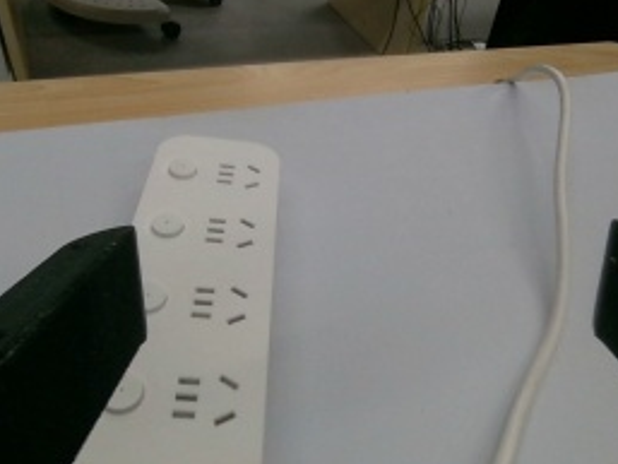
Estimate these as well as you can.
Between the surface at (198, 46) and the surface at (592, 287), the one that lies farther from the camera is the surface at (198, 46).
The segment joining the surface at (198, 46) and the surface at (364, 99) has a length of 56 inches.
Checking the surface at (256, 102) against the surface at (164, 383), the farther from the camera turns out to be the surface at (256, 102).
